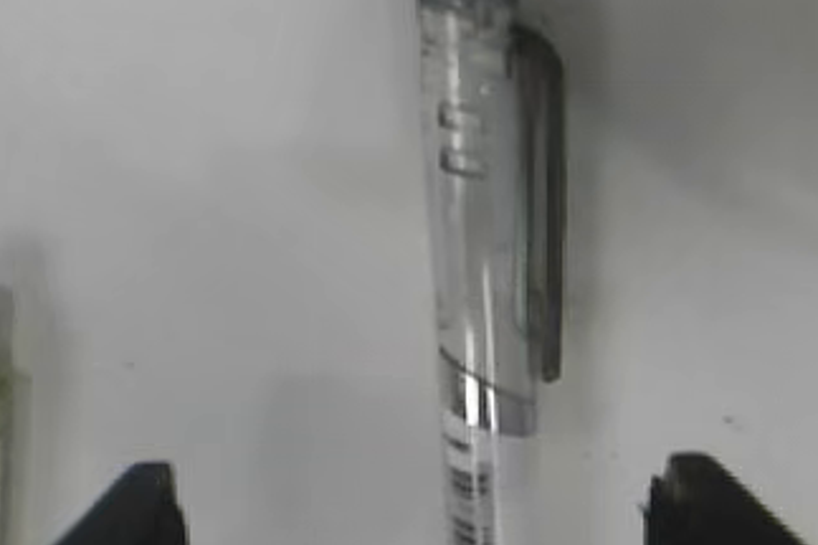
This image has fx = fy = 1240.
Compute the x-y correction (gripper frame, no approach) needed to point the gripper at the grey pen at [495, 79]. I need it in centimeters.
right 0.9 and up 3.4
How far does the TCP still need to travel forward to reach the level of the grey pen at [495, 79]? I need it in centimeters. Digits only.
2.6
